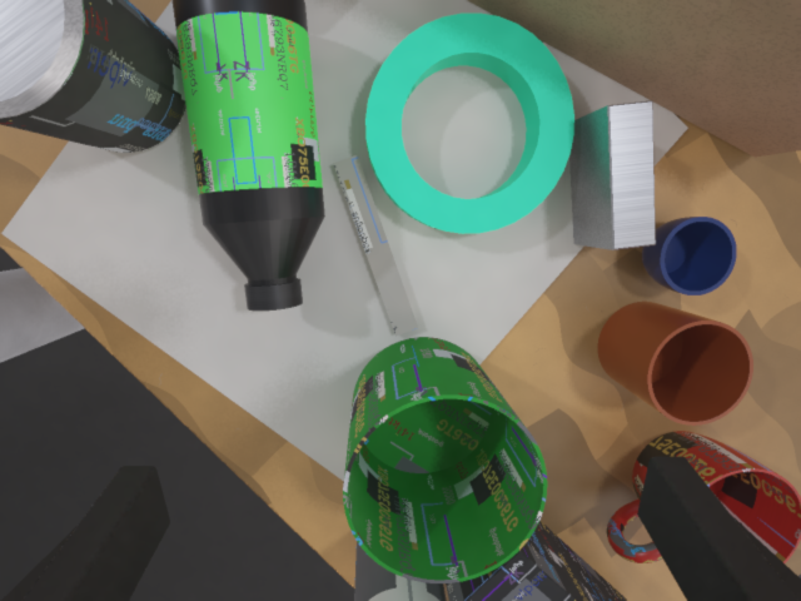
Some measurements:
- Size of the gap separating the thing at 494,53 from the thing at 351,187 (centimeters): 0.6
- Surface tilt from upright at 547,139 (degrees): 90
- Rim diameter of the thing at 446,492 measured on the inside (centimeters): 8.8
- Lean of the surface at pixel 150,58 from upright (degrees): 0
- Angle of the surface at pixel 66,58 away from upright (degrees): 45
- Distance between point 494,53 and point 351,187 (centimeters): 10.5
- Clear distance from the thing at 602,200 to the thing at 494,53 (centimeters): 0.6
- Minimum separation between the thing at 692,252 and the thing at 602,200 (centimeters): 1.6
